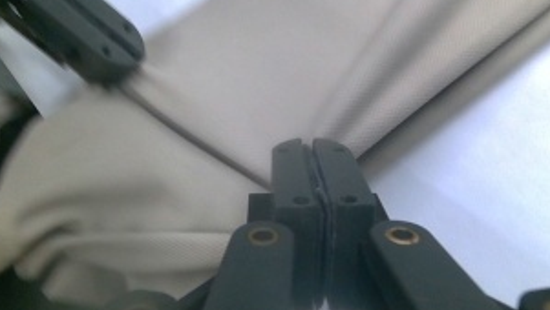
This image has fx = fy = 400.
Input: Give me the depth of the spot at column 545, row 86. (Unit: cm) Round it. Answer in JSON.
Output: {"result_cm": 15}
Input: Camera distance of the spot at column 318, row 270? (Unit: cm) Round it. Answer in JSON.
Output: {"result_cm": 8}
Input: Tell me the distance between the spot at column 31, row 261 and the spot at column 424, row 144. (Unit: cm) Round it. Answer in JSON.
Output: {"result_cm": 14}
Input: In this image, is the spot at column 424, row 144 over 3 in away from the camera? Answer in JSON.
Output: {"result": true}
